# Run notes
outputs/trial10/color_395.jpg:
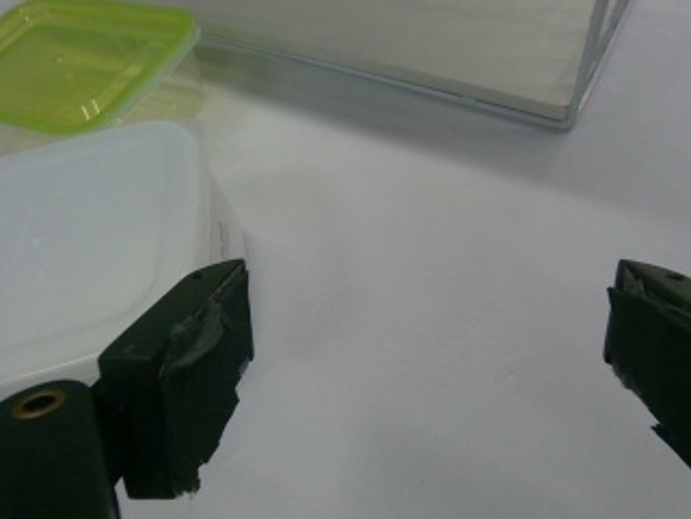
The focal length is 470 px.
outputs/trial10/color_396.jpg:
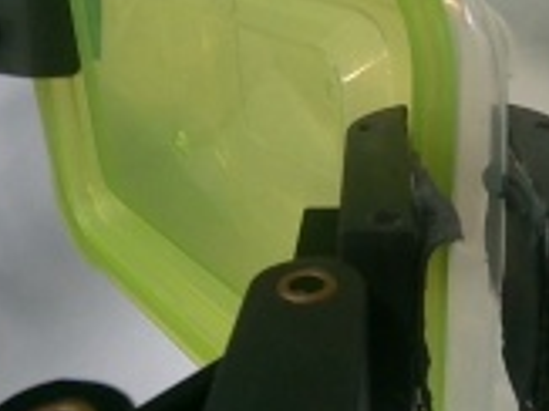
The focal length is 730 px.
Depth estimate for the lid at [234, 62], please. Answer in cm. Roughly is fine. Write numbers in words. Seventeen centimetres.
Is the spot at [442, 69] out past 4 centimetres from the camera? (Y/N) Y.
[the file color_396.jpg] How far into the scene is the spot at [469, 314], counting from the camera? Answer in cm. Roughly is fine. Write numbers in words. Nine centimetres.
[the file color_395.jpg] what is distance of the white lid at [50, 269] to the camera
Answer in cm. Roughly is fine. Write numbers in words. Seventeen centimetres.
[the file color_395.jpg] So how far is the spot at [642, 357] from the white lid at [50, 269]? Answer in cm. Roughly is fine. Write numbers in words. Eighteen centimetres.
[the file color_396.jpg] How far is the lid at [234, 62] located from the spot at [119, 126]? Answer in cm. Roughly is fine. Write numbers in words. Five centimetres.
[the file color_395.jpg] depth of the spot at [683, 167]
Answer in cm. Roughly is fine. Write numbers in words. Twenty-two centimetres.
